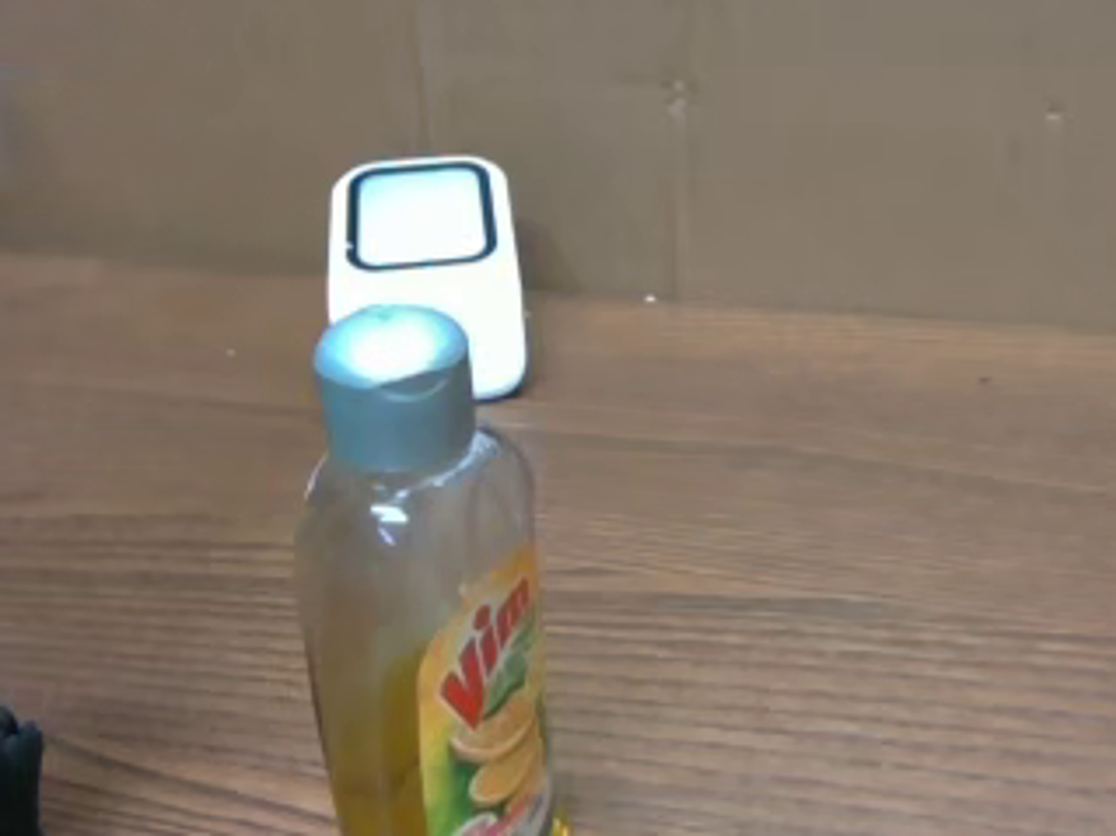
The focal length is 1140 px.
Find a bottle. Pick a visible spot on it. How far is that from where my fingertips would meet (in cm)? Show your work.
Where the fingertips would meet: at (645, 772), depth ≈ 9.5 cm
Bottle: at (421, 571), depth ≈ 23.3 cm
Ahead = object depth − fingertip depth = 23.3 − 9.5 = 13.8 cm
Right of the fingertips ≈ -4.6 cm
Down from the fingertips ≈ 1.0 cm
Total distance = √(ahead² + right² + down²) = √(13.8² + (-4.6)² + 1.0²) = 14.6 cm
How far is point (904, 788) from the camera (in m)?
0.326
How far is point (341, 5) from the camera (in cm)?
63.7
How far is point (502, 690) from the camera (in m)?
0.249
